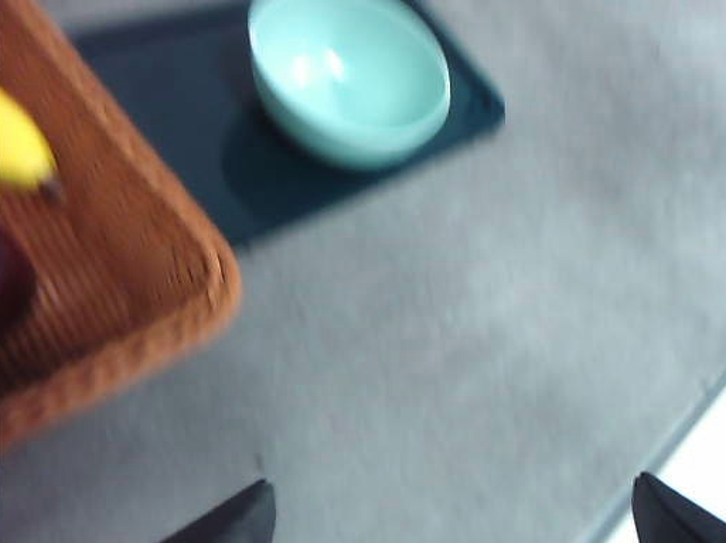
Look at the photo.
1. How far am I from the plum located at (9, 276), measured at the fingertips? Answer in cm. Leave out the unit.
22.6
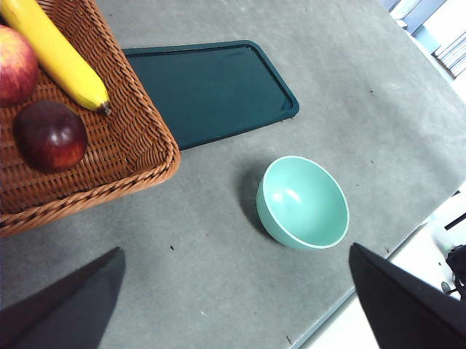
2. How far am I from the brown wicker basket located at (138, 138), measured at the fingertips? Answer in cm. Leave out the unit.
26.4
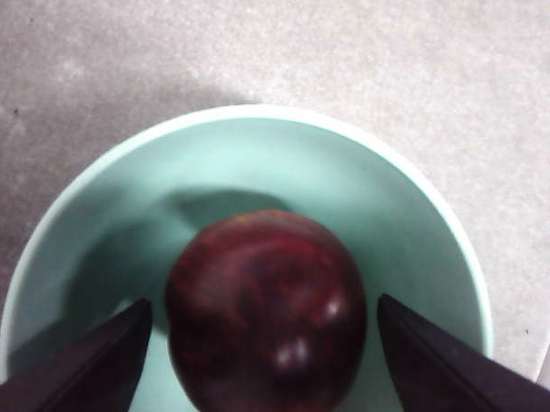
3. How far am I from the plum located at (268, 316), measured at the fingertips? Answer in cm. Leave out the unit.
2.7
